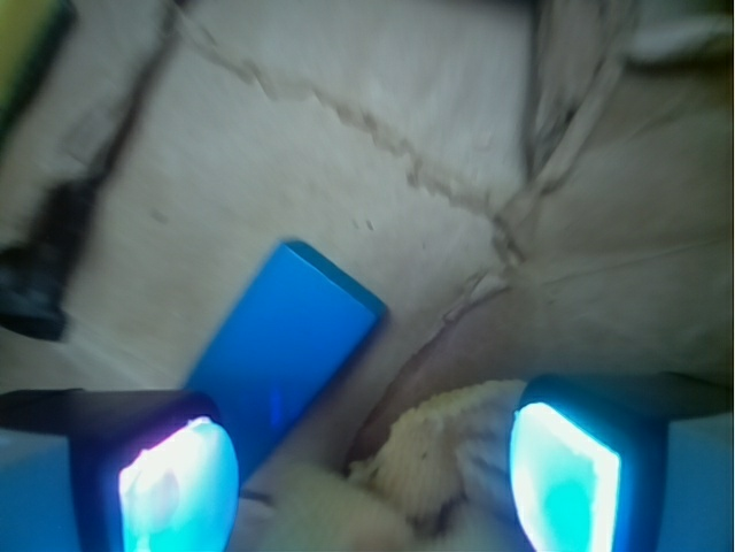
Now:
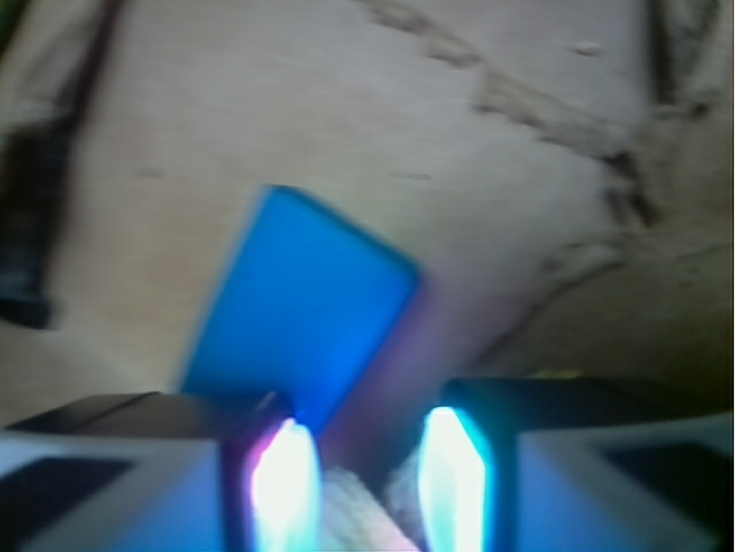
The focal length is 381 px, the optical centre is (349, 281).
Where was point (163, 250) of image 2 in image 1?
[171, 277]
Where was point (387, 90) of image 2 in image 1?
[345, 166]
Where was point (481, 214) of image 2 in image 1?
[411, 254]
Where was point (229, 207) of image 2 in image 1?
[226, 245]
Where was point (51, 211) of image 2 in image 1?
[73, 244]
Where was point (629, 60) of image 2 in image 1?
[509, 151]
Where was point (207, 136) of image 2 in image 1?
[211, 192]
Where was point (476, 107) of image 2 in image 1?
[407, 180]
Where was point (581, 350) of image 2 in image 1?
[483, 349]
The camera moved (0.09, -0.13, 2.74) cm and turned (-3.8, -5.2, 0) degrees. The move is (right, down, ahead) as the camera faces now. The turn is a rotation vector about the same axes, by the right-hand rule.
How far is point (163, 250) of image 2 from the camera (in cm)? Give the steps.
Match in image 1: (171, 277)
Lens distortion: small
Corrected for the turn = (171, 277) rotated by (3.8, 5.2, 0) degrees = (211, 252)
Disparity in x = 211 - 163 = 48 px
Pixels from centre = 211 - 349 = -138 px
Depth = (focal length * move right - pixels from centre * move ahead) / disparity = (381 * 0.09 - (-138) * 2.74) / 48 = (34.29 - (-378.12)) / 48 = 412.41 / 48 = 8.6 cm
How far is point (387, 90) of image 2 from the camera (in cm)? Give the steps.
Match in image 1: (345, 166)
Lens distortion: small
Corrected for the turn = (345, 166) rotated by (3.8, 5.2, 0) degrees = (380, 137)
Disparity in y = 137 - 90 = 47 px
Pixels from centre = 137 - 281 = -144 px
Depth = (focal length * move down - pixels from centre * move ahead) / disparity = (381 * (-0.13) - (-144) * 2.74) / 47 = (-49.53 - (-394.56)) / 47 = 345.03 / 47 = 7.3 cm
